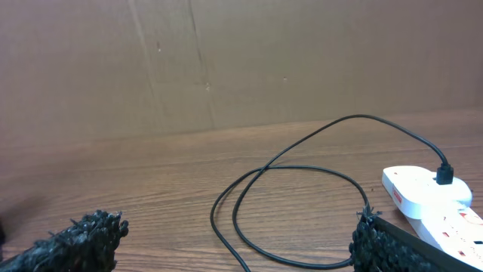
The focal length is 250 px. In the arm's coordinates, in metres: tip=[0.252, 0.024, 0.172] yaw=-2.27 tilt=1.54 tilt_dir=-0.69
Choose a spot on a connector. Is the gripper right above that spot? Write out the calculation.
Connector: pixel (445, 173)
Where the gripper would land: below the picture
Error right in the picture ≈ 0.208 m
Error up in the picture ≈ 0.152 m
Picture right, in the arm's axes = (cos(yaw), sin(yaw)) = (cos(-2.27), sin(-2.27)) = (-0.644, -0.765)
Picture up, in the arm's axes = (-sin(yaw), cos(yaw)) = (0.765, -0.644)
Move = error right × picture right + error up × picture up = 0.208 × (-0.644, -0.765) + 0.152 × (0.765, -0.644) = (-0.018, -0.257) m
Goal = tip + move = (0.252, 0.024) + (-0.018, -0.257) = (0.234, -0.233) m
Distance to move = √((-0.018)² + (-0.257)²) = 0.258 m
Lined up (within 0.02 m)? 0.258 ≥ 0.02, so no
